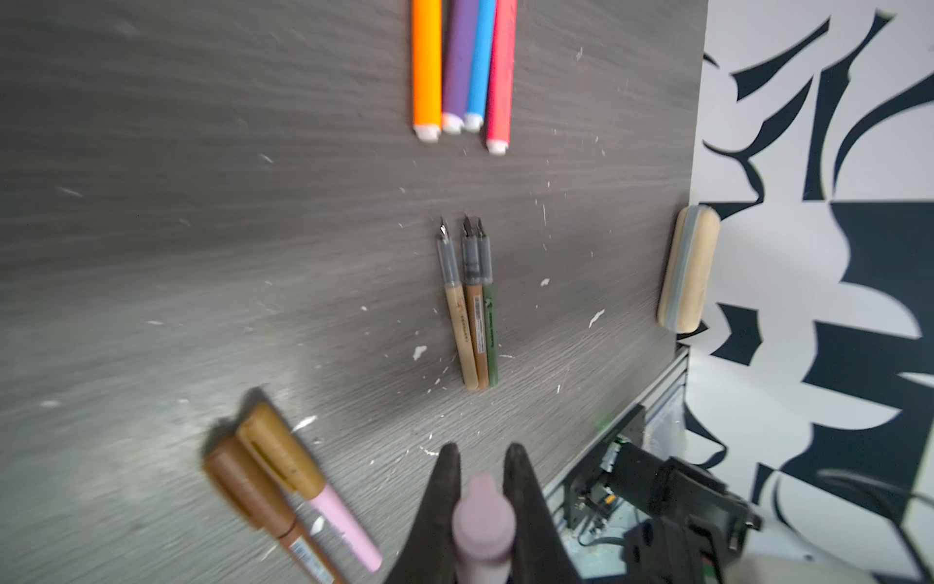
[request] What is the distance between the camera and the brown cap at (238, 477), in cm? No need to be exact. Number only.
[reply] 15
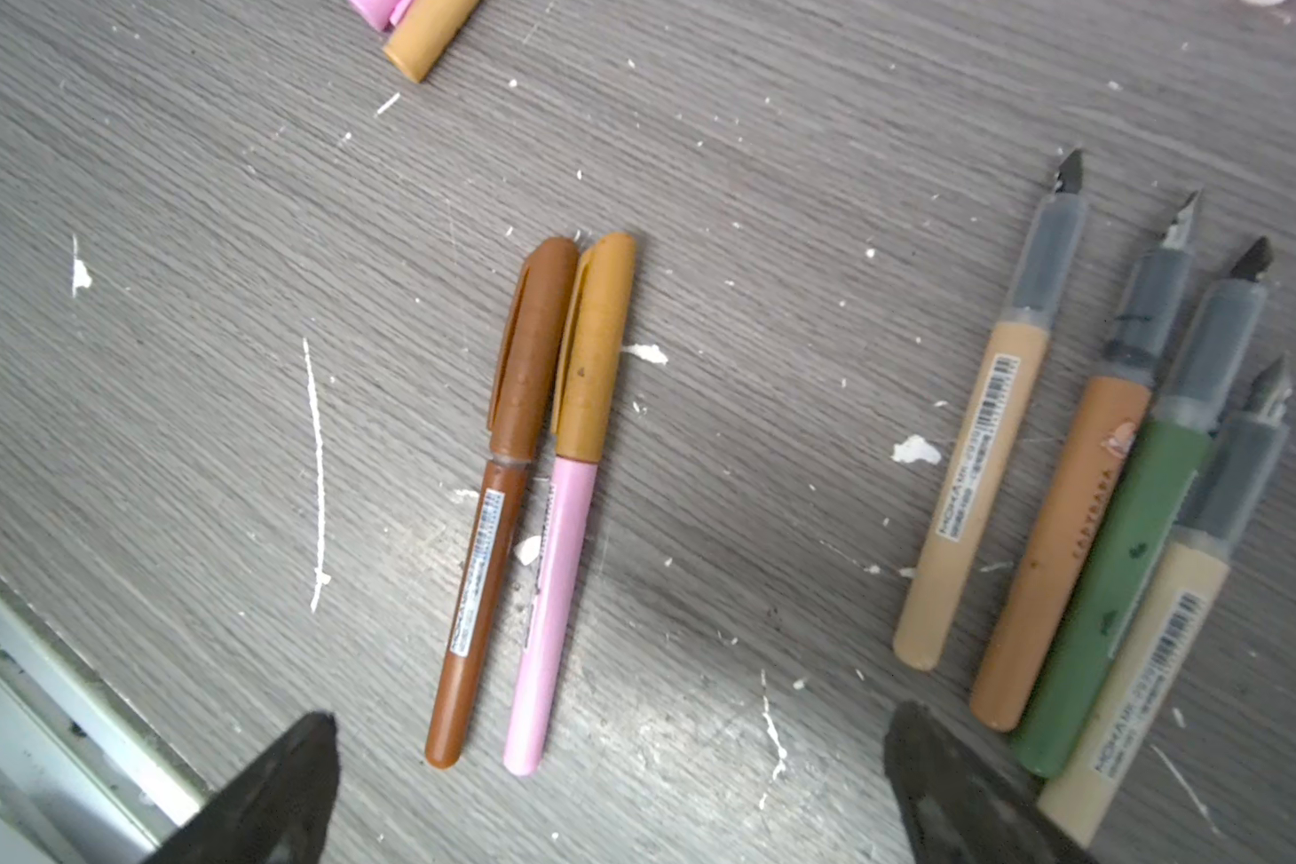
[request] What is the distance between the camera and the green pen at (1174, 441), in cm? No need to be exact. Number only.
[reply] 13
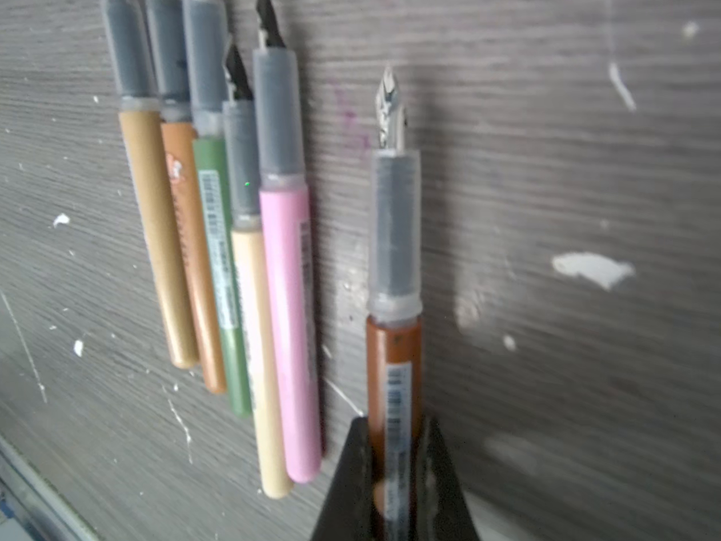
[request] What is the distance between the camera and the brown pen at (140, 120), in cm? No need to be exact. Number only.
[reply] 12
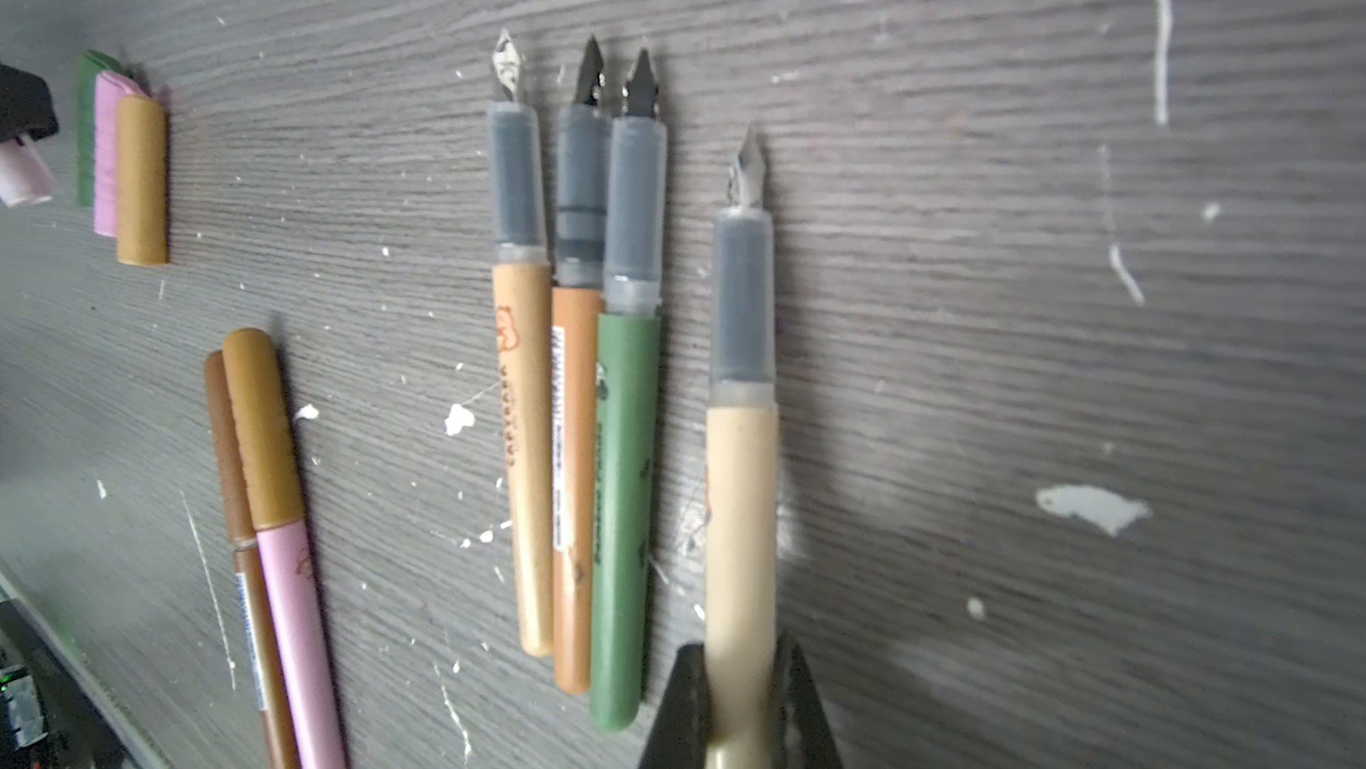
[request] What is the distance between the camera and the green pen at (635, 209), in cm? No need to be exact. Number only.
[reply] 10
